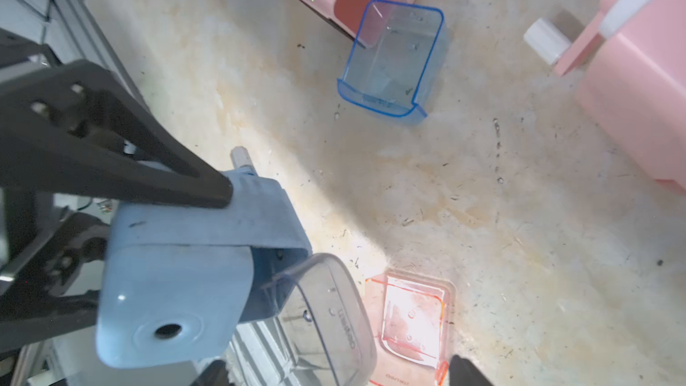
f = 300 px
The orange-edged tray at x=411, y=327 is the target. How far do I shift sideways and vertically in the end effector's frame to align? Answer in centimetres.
Right 4.6 cm and down 8.0 cm
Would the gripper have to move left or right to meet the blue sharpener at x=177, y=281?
Left
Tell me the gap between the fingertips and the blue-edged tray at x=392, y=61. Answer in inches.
Around 6.8 in
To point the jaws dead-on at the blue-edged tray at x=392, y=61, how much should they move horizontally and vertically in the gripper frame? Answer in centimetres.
Right 3.2 cm and up 7.1 cm
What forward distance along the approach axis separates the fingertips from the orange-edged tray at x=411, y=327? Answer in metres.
Around 0.084 m
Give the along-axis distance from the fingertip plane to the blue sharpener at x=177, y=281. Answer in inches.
Around 0.6 in
